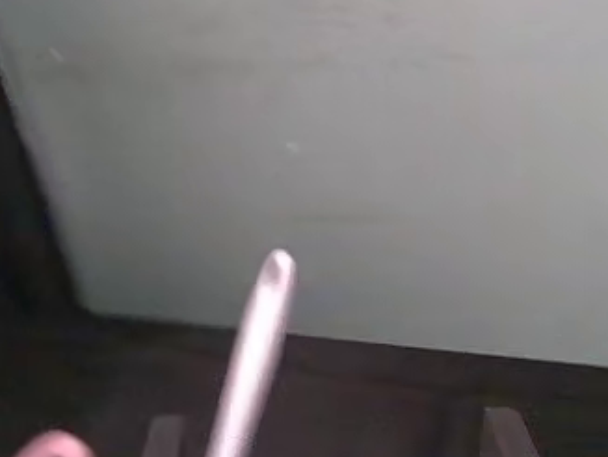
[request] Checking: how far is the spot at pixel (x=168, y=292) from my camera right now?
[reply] 1.039 meters.
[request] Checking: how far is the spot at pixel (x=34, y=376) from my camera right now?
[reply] 0.573 meters.
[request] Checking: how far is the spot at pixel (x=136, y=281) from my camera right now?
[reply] 1.054 meters.
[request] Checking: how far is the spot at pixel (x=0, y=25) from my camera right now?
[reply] 0.940 meters.
